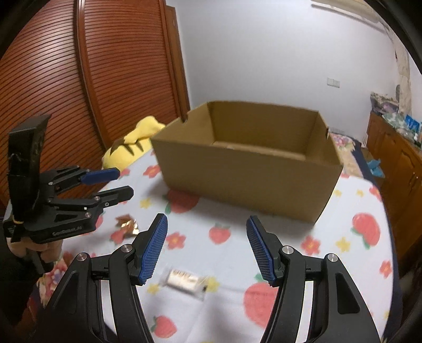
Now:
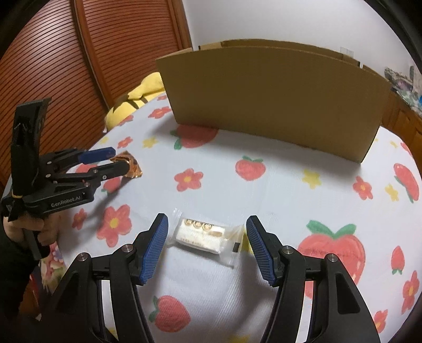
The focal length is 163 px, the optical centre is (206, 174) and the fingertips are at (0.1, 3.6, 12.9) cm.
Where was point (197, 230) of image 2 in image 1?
[180, 277]
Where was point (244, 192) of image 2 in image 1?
[212, 252]
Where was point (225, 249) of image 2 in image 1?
[197, 289]
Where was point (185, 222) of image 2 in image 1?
[173, 271]
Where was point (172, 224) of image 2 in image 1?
[165, 272]
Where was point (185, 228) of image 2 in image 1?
[173, 276]
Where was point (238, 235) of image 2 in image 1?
[206, 281]
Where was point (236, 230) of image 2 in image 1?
[205, 278]
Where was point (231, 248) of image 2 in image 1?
[201, 290]
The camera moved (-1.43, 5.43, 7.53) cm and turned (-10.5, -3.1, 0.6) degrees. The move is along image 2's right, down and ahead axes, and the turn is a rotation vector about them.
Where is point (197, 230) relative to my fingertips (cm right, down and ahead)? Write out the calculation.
Match in image 1: (180, 277)
Lens distortion: too large to triangulate
Estimated depth ≈ 12.7 cm
Right of the camera ≈ -0.7 cm
Down from the camera ≈ 4.6 cm
Offset = (right, down, depth) - fingertips = (-0.7, 4.6, 12.7) - (0.1, 3.6, 12.9) = (-0.8, 1.0, -0.2) cm
Is that point where the fingertips would close? yes
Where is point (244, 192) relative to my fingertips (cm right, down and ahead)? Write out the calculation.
Match in image 1: (212, 252)
Lens distortion: too large to triangulate
Estimated depth ≈ 16.0 cm
Right of the camera = (x - centre x) · depth / focal length = (244 - 206) · 16.0 / 163 = 3.7 cm
Down from the camera = (y - centre y) · depth / focal length = (192 - 174) · 16.0 / 163 = 1.8 cm
Offset = (right, down, depth) - fingertips = (3.7, 1.8, 16.0) - (0.1, 3.6, 12.9) = (3.6, -1.8, 3.1) cm
Is that point where the fingertips would close? no
